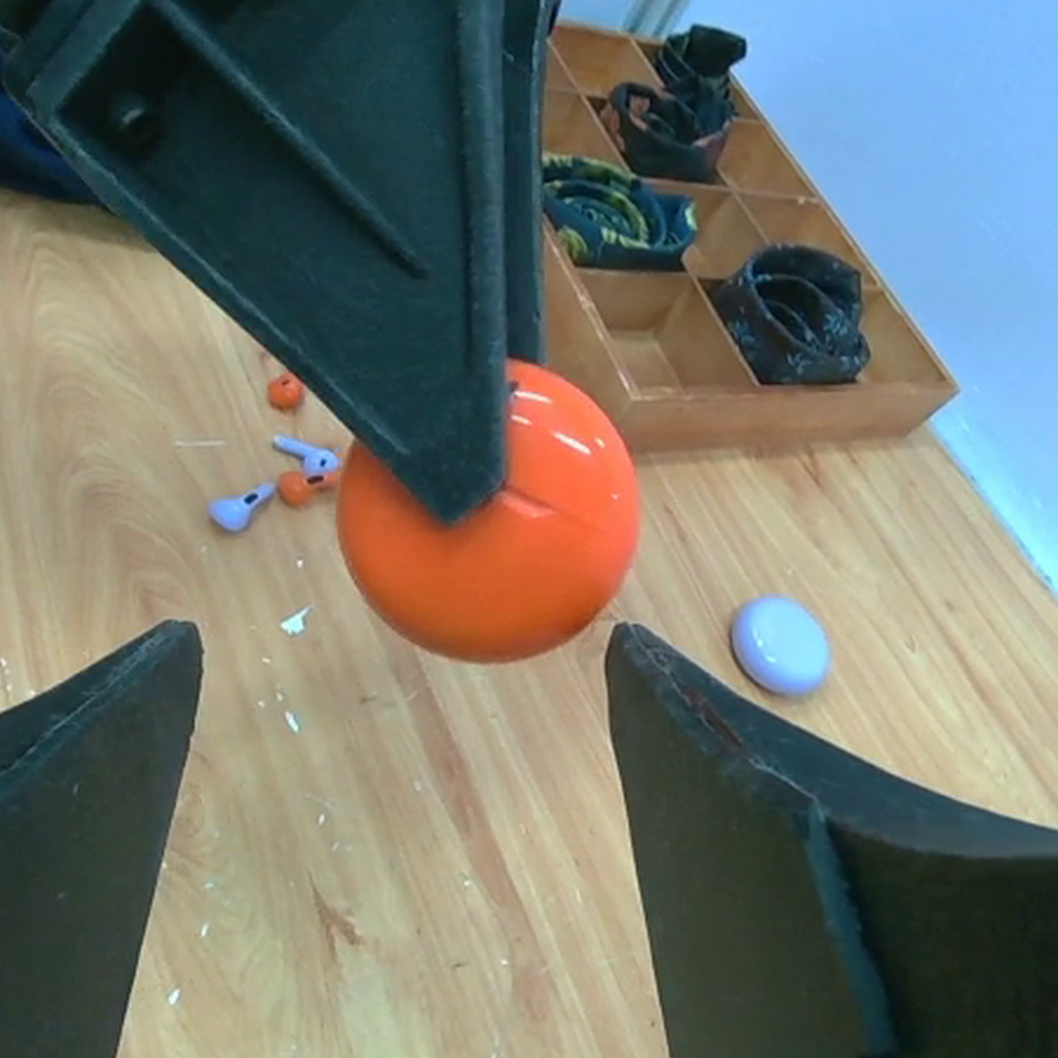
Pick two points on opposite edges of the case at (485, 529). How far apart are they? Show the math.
Physical span ~ 4.8 cm
Edges: (364, 596), (627, 452)
Span in the image = sqrt((627 - 364)**2 + (596 - 452)**2) = 300 px
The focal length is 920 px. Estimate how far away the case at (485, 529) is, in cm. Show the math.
Distance from the camera = focal length * physical span / span in the image = 920 * 4.8 / 300 = 14.7 cm
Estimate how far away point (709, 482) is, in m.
0.509
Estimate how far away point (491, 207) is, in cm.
12.4
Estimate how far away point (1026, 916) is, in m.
0.047
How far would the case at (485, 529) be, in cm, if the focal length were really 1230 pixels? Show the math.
Distance from the camera = focal length * physical span / span in the image = 1230 * 4.8 / 300 = 19.7 cm
